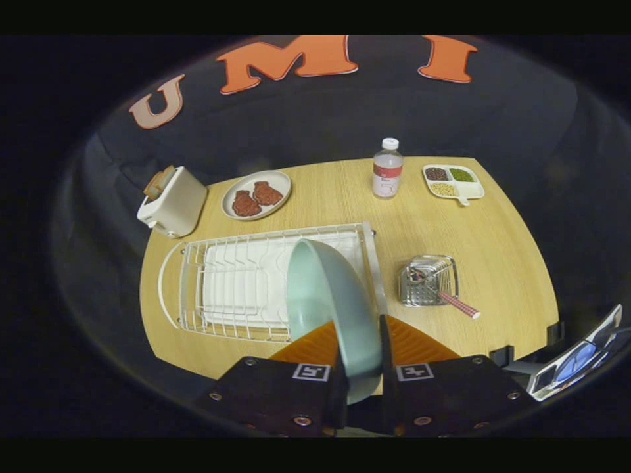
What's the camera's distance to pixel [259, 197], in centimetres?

54.8

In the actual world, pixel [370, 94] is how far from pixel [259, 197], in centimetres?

42.5

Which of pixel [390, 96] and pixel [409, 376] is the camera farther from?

pixel [390, 96]

